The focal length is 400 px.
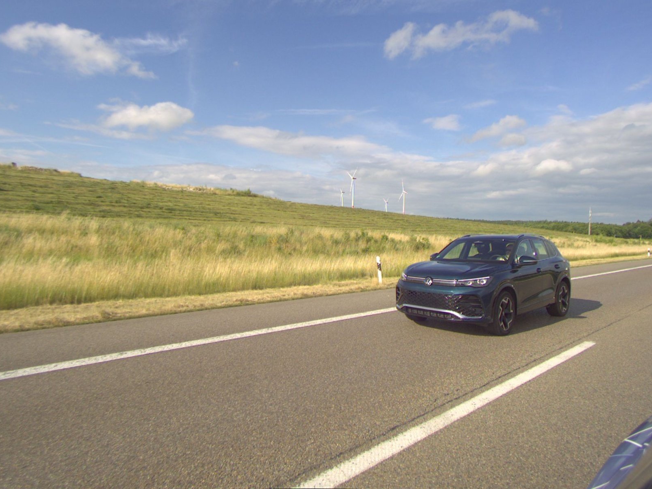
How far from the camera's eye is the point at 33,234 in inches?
892

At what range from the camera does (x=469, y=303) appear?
6.48 metres

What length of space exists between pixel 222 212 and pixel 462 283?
4499 cm

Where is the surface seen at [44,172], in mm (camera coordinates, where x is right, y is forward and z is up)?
(-44487, 62262, 10908)

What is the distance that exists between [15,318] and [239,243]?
2176cm

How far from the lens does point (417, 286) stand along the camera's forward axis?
23.0 feet

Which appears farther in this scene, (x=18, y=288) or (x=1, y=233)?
(x=1, y=233)

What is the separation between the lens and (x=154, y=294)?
11.6 metres

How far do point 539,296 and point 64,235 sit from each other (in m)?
22.8

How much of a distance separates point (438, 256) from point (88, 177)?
74677mm

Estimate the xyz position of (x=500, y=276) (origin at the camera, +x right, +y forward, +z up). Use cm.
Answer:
(276, 653, -49)

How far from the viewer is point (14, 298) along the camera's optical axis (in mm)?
9525

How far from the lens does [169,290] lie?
39.7ft

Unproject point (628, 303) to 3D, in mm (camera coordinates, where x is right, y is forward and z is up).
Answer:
(7365, 10118, -1387)

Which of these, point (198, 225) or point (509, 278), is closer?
point (509, 278)

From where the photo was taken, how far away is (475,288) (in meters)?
6.37

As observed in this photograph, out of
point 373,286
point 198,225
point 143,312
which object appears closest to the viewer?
point 143,312

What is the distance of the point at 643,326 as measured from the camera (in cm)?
730

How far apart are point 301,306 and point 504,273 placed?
4586mm

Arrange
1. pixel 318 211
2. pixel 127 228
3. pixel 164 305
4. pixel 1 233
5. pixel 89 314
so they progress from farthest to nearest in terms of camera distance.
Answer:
pixel 318 211
pixel 127 228
pixel 1 233
pixel 164 305
pixel 89 314

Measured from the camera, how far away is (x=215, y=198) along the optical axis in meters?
64.3

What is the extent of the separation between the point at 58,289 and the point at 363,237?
32624 millimetres

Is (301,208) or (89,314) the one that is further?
(301,208)
